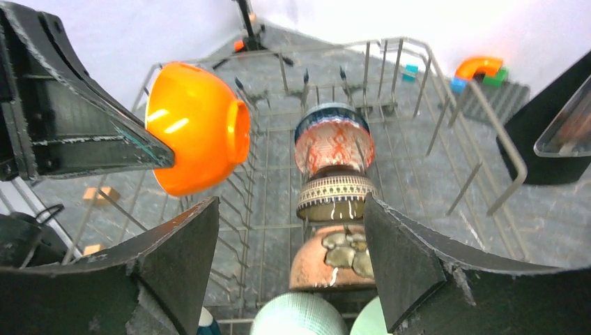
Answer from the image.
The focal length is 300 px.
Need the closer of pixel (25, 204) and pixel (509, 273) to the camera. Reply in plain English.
Of pixel (25, 204) and pixel (509, 273), the one in front from the camera's view is pixel (509, 273).
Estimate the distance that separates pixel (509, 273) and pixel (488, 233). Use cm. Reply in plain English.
The distance of pixel (509, 273) from pixel (488, 233) is about 46.6 centimeters.
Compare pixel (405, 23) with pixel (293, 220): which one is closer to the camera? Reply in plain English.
Pixel (405, 23) and pixel (293, 220) differ in depth, and the closer of them is pixel (293, 220).
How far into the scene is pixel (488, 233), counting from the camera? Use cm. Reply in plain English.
Seen from the camera, pixel (488, 233) lies at a depth of 43.6 centimeters.
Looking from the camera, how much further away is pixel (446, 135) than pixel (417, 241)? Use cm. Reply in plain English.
Along the depth axis, pixel (446, 135) lies beyond pixel (417, 241) by 46.2 centimeters.
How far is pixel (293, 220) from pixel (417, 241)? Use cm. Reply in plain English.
The distance separating pixel (293, 220) and pixel (417, 241) is roughly 40.9 centimeters.
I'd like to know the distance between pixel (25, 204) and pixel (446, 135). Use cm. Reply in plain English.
The distance of pixel (25, 204) from pixel (446, 135) is about 81.9 centimeters.
